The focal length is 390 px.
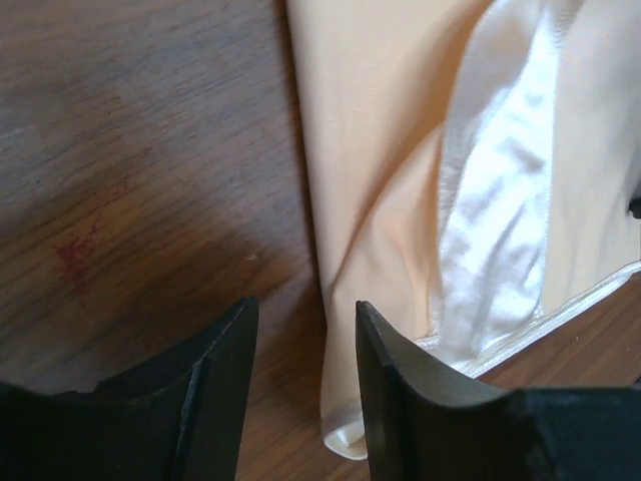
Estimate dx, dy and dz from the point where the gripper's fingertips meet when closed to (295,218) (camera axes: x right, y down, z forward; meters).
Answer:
(-0.005, -0.035, 0.016)

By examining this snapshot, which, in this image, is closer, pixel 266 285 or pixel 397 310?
pixel 266 285

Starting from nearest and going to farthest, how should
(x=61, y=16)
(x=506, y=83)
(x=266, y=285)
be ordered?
(x=61, y=16) < (x=266, y=285) < (x=506, y=83)

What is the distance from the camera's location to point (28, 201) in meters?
0.117

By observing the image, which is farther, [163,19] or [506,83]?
[506,83]

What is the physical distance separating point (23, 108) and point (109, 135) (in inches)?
0.87

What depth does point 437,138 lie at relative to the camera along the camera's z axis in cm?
18.9

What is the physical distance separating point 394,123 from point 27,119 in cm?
13.4

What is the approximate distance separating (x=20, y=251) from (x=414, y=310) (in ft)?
0.572

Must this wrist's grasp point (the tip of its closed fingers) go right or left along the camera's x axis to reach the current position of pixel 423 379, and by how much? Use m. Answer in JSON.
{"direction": "right", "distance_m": 0.027}

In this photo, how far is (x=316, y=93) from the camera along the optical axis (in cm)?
15.2

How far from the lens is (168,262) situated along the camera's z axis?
142mm

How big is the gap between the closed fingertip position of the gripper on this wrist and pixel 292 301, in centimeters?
2.7

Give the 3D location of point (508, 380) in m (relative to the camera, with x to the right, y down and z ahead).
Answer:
(0.137, 0.103, 0.292)

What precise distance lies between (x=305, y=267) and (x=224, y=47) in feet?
0.299

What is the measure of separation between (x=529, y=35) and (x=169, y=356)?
0.225 meters

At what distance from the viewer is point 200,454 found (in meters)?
0.079

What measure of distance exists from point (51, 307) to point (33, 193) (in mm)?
37

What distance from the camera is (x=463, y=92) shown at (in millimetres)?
189

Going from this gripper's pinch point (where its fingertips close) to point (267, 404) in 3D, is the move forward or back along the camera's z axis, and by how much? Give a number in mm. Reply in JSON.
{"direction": "forward", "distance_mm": 35}

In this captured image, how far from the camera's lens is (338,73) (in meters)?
0.155

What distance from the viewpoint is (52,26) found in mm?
109

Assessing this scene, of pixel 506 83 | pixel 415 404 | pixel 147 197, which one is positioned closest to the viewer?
pixel 415 404

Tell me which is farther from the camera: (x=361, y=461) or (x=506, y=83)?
(x=361, y=461)

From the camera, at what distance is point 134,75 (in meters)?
0.122

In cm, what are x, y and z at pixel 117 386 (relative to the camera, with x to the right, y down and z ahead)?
(-3.8, 2.6, 6.9)

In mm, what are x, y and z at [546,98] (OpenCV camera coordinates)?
(126, -83, 222)
